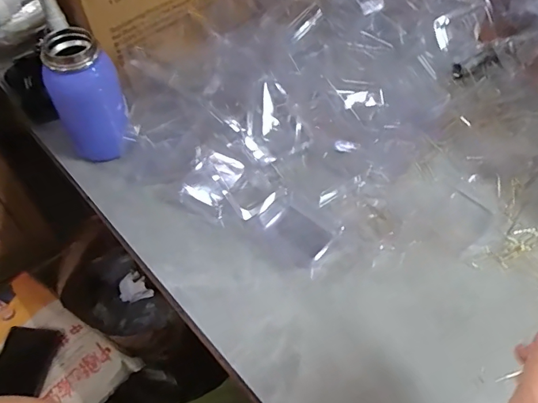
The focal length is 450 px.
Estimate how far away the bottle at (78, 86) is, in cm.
51.1
